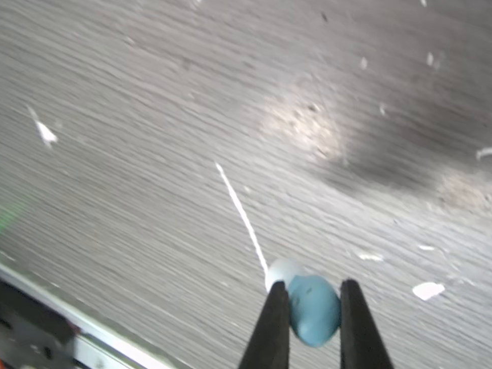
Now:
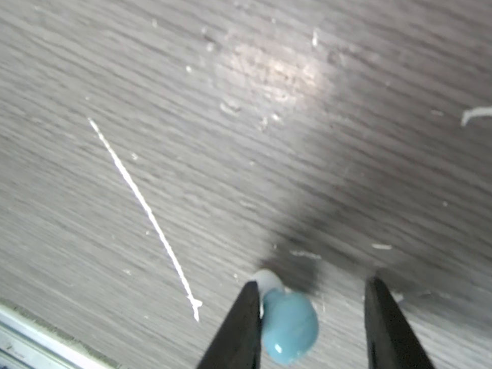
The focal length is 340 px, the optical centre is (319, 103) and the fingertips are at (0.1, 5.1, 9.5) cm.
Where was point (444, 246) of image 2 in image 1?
[469, 244]
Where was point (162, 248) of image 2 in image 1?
[257, 261]
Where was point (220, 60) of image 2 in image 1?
[318, 122]
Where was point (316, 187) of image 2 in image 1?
[379, 205]
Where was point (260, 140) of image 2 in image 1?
[342, 174]
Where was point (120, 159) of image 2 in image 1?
[235, 191]
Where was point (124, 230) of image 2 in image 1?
[228, 247]
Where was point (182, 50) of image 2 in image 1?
[292, 116]
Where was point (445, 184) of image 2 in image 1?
[469, 200]
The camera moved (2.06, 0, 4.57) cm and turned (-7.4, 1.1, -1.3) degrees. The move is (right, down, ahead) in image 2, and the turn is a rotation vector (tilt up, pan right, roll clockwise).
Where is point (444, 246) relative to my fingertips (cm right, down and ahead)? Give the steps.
Match in image 1: (469, 244)
Lens distortion: small
Without the rotation = (469, 244) rotated by (7.4, -1.1, 1.3) degrees = (452, 197)
Shift in y = 197 - 246 = -49 px
Pixels from centre = 197 - 103 = 94 px
Depth = (focal length * move down - pixels from centre * move ahead) / shift = (340 * 0 - 94 * 4.57) / (-49) = (0 - 429.58) / (-49) = -429.58 / (-49) = 8.8 cm
Right of the camera: about 3.2 cm
Down from the camera: about 3.5 cm
Offset = (right, down, depth) - fingertips = (3.2, 3.5, 8.8) - (0.1, 5.1, 9.5) = (3.1, -1.6, -0.7) cm
Would closing now pinch that exact spot? maybe
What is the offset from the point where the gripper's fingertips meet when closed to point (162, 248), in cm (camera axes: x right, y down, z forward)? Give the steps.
Match in image 1: (257, 261)
Lens distortion: small
Without the rotation = (257, 261) rotated by (7.4, -1.1, 1.3) degrees = (250, 209)
Shift in x = 250 - 162 = 88 px
Pixels from centre = 250 - 319 = -69 px
Depth = (focal length * move right - pixels from centre * move ahead) / shift = (340 * 2.06 - (-69) * 4.57) / 88 = (700.4 - (-315.33)) / 88 = 1015.73 / 88 = 11.5 cm
Right of the camera: about -5.3 cm
Down from the camera: about 4.6 cm
Offset = (right, down, depth) - fingertips = (-5.3, 4.6, 11.5) - (0.1, 5.1, 9.5) = (-5.4, -0.5, 2.0) cm
Would closing now pinch that exact spot? no
